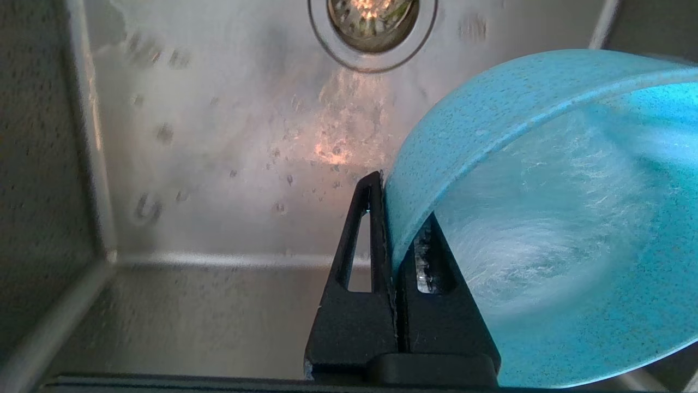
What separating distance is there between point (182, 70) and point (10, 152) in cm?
14.8

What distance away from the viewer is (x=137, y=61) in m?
0.313

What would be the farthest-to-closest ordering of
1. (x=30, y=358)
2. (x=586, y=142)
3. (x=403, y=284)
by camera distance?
(x=30, y=358), (x=586, y=142), (x=403, y=284)

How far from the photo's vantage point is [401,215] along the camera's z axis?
0.094 meters

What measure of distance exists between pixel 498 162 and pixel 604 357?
0.080 metres

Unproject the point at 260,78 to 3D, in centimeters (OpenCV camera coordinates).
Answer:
(-8.7, -12.0, 34.3)

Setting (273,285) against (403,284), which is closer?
(403,284)

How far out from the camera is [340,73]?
1.179 ft

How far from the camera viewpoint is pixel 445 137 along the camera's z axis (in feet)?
0.302

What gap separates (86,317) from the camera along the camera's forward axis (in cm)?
29.5

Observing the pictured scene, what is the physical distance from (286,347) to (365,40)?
0.975ft

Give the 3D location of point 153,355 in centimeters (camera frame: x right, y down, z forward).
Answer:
(-15.6, 12.2, 28.0)

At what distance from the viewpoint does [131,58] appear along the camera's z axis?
0.310 m

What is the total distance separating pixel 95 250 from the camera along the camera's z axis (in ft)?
1.104

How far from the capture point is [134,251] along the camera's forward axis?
35.7cm

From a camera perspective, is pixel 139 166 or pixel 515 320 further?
pixel 139 166

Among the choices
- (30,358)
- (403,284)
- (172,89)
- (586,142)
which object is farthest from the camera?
(172,89)

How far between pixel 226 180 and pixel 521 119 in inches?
13.24

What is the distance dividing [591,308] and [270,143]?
307 mm

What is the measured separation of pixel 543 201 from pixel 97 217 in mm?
376

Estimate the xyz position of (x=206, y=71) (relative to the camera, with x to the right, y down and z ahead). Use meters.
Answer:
(-0.134, -0.122, 0.330)

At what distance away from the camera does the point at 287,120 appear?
1.195 ft
